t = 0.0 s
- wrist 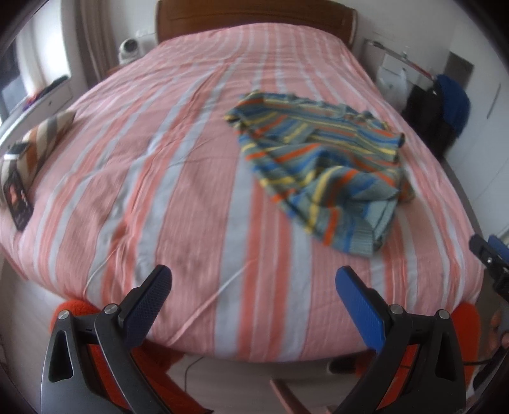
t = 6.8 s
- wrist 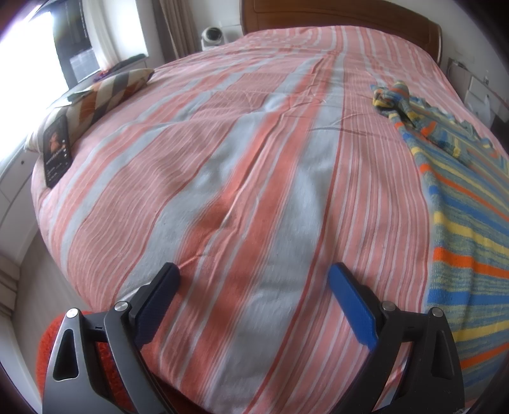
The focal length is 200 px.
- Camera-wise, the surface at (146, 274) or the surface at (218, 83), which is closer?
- the surface at (146, 274)
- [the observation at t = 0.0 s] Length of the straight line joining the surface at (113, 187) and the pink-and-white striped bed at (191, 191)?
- 14.2 cm
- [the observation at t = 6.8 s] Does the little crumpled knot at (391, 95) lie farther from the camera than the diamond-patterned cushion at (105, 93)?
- no
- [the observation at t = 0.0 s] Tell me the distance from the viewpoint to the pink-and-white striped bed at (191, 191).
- 26.3 cm
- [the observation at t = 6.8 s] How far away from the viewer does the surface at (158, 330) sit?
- 8.5 cm
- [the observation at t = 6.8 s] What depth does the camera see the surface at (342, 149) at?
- 15.1 cm
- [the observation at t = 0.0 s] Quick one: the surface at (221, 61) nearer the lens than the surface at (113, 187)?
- no
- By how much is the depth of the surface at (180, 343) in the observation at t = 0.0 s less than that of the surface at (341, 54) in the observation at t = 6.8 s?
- 39.1 cm
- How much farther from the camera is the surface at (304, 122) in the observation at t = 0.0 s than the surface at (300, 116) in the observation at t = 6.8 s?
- 19.9 cm
